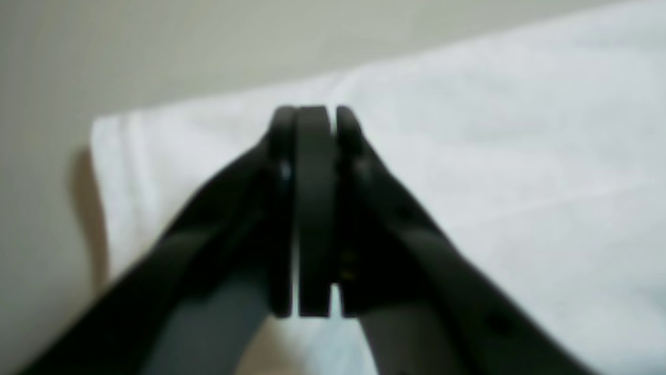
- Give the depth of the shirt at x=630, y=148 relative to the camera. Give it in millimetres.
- About 165 millimeters
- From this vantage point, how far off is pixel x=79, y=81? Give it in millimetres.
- About 218 millimeters
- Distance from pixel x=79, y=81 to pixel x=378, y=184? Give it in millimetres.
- About 180 millimeters
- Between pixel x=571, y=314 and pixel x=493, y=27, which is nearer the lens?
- Pixel x=571, y=314
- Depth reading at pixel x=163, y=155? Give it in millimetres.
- About 193 millimeters
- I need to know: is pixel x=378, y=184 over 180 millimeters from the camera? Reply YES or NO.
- NO
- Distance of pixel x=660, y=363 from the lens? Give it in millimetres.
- About 149 millimeters
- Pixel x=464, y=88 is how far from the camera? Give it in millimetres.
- About 181 millimeters
